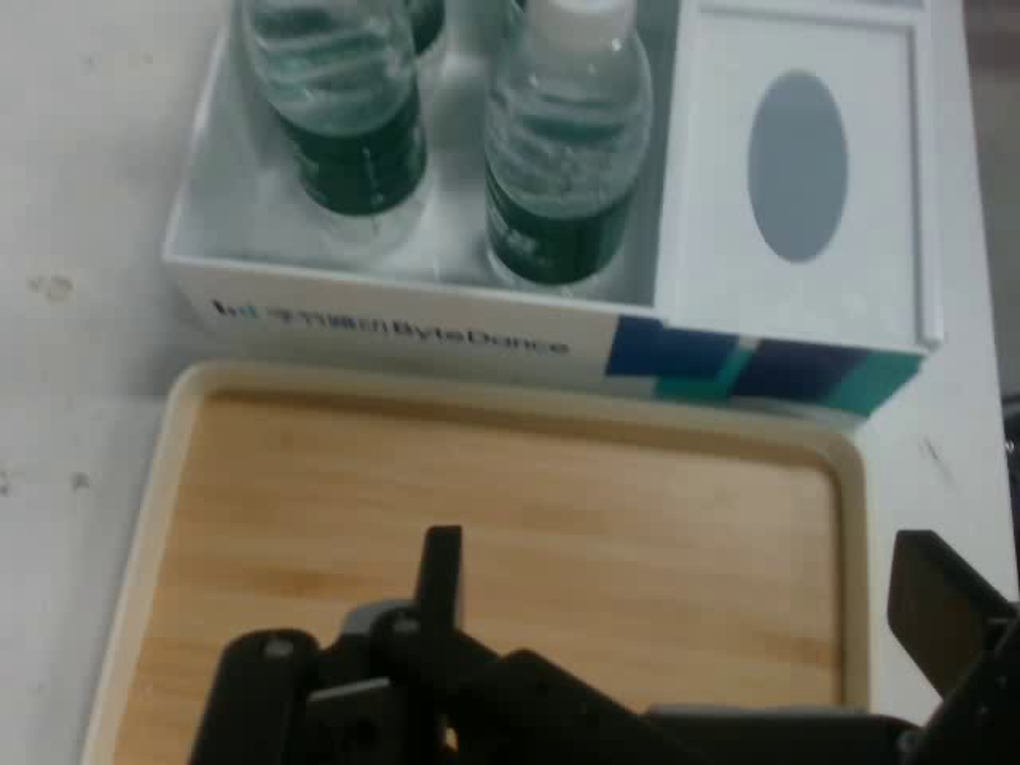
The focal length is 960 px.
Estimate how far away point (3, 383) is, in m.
0.441
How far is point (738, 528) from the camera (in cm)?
41.7
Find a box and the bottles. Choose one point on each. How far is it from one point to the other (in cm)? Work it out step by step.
Box: at (400, 325), depth ≈ 40.4 cm
Bottles: at (568, 142), depth ≈ 32.7 cm
Difference in the image plane ≈ 8.7 cm
Depth difference = 40.4 - 32.7 = 7.7 cm
Straight-line distance = √(difference in the image plane² + depth difference²) = √(8.7² + 7.7²) = 11.6 cm
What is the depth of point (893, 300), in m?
0.375
